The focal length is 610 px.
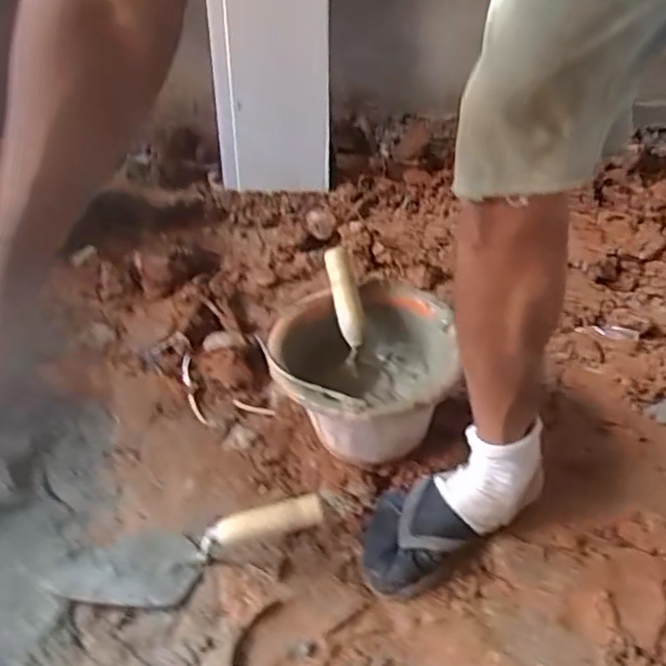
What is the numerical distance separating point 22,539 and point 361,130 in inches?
48.06

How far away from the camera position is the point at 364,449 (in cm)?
76.3

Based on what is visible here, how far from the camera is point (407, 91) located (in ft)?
5.26

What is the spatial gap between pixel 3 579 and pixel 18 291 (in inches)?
14.57

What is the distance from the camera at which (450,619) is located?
2.151 feet

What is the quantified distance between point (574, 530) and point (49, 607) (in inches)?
23.91

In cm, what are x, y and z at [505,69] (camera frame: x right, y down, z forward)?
(12.7, -19.3, 45.3)

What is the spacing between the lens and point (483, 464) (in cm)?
68.1

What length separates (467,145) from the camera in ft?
1.59

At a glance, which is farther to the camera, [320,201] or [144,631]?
[320,201]

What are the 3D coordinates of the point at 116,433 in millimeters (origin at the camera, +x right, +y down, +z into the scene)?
(-292, 136, 833)

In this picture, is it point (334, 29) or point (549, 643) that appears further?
point (334, 29)

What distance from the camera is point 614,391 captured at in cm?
93.8

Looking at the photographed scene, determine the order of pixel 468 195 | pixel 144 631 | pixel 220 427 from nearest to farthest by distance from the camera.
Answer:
pixel 468 195 < pixel 144 631 < pixel 220 427

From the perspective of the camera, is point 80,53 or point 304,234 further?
point 304,234

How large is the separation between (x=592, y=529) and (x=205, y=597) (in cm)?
47.9

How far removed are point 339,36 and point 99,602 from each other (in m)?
1.10

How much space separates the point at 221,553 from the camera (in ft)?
2.25

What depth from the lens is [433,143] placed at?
5.296ft

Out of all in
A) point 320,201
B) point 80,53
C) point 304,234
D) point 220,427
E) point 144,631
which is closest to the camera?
point 80,53

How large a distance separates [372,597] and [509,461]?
0.22 metres

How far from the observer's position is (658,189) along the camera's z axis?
136.8cm

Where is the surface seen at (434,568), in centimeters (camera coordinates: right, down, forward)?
(11.5, 26.9, 68.2)
